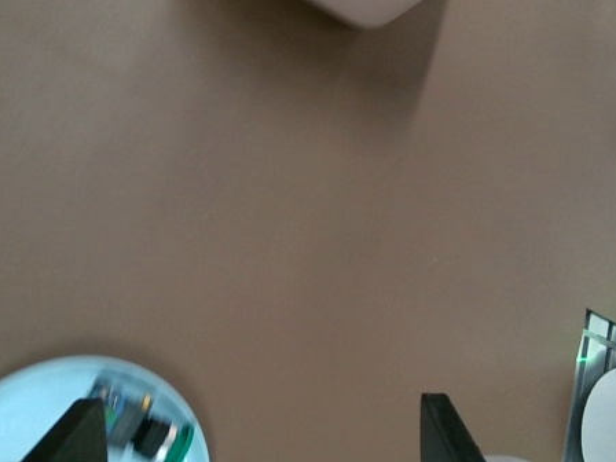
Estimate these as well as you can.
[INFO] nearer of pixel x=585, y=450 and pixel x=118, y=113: pixel x=118, y=113
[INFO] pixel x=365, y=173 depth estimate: 49.6 cm
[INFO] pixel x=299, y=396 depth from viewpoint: 44.4 cm
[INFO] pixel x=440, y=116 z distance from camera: 54.3 cm
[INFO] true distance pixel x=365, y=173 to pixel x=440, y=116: 11.5 cm
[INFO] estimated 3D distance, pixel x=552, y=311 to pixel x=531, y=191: 13.0 cm
